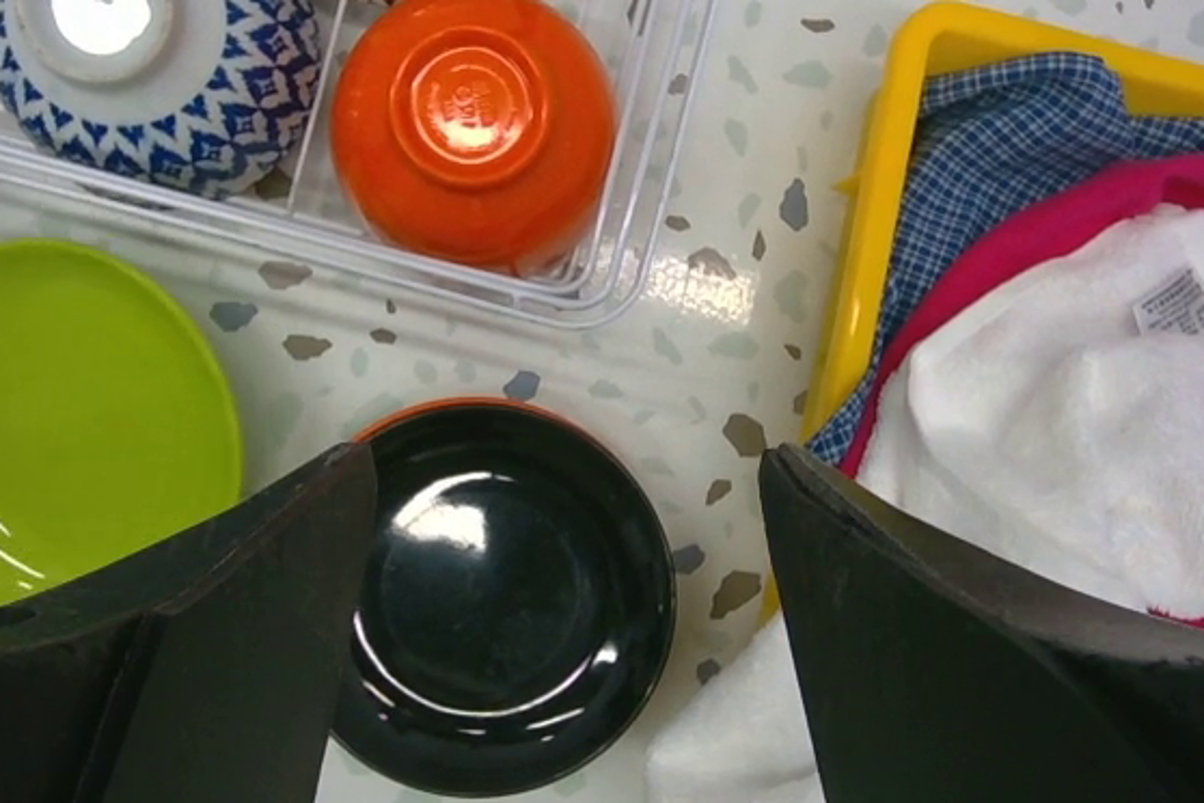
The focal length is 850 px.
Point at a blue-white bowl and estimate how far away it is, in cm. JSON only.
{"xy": [149, 33], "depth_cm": 26.5}
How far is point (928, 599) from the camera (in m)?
0.08
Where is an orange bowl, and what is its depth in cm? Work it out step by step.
Position in the image: (475, 115)
Opposite edges: (337, 88), (609, 157)
Span in the image = √((609 - 337)² + (157 - 88)²) = 281 px
True span ≈ 9.6 cm
Depth = focal length · true span / span in the image = 850 · 9.6 / 281 = 29.0 cm
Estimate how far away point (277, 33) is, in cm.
29.5
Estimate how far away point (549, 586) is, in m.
0.33
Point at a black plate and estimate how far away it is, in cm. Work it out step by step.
Position in the image: (514, 622)
Opposite edges: (488, 795), (538, 414)
Span in the image = √((538 - 488)² + (795 - 414)²) = 384 px
True span ≈ 14.7 cm
Depth = focal length · true span / span in the image = 850 · 14.7 / 384 = 32.5 cm
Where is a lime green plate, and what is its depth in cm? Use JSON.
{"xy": [76, 439], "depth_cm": 33.6}
